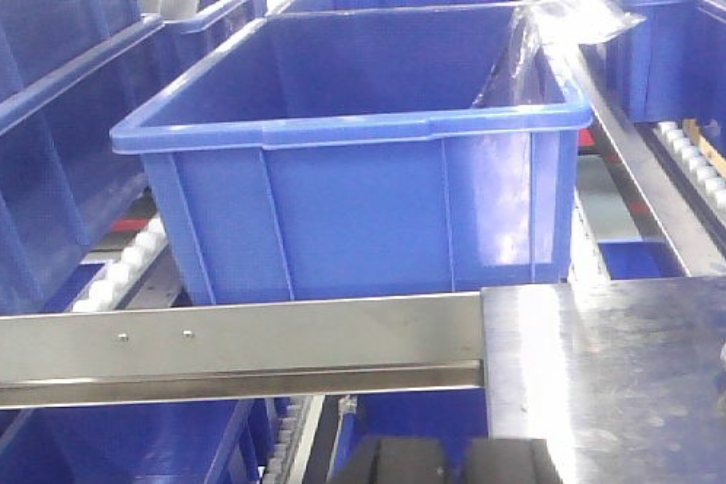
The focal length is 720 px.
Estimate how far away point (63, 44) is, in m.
0.73
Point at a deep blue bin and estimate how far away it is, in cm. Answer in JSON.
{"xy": [56, 181], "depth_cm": 68.0}
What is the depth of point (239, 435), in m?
1.15
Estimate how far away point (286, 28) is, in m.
0.90
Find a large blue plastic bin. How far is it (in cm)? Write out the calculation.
Pixel: (324, 164)
Edge pixels: (144, 164), (575, 142)
Size in pixels = √((575 − 144)² + (164 − 142)²) = 432 px
Real size ≈ 31.9 cm
Distance from the camera = focal length × real size ÷ size in pixels = 720 × 31.9 ÷ 432 = 53.2 cm
